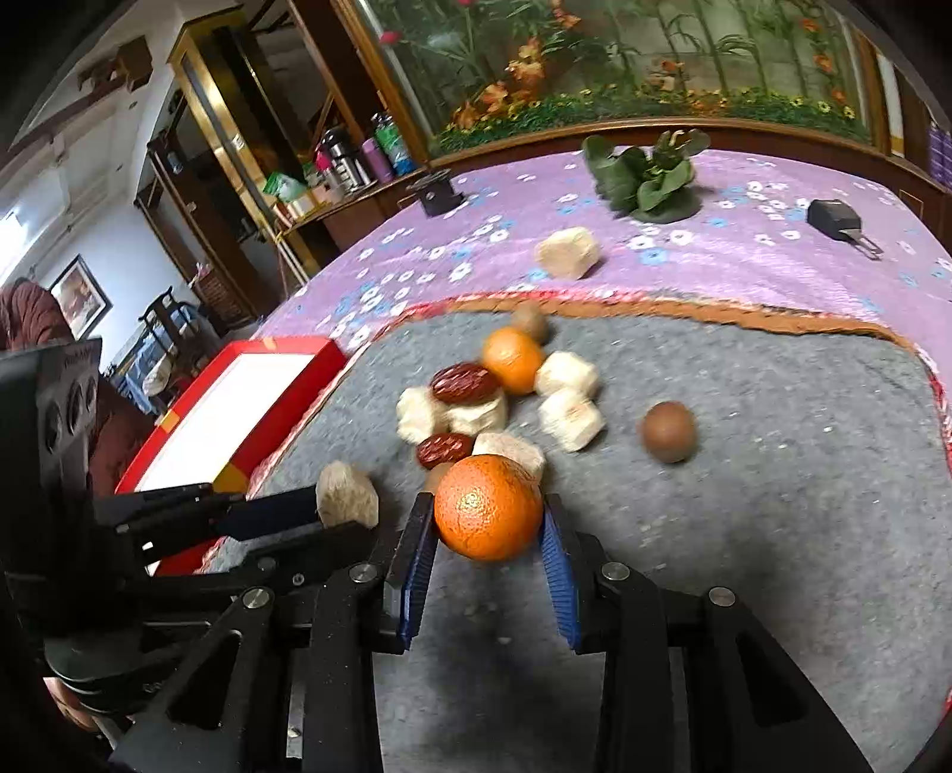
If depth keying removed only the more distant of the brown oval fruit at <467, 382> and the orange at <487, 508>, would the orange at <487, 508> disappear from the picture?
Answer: No.
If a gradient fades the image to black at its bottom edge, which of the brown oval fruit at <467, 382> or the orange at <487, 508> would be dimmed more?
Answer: The orange.
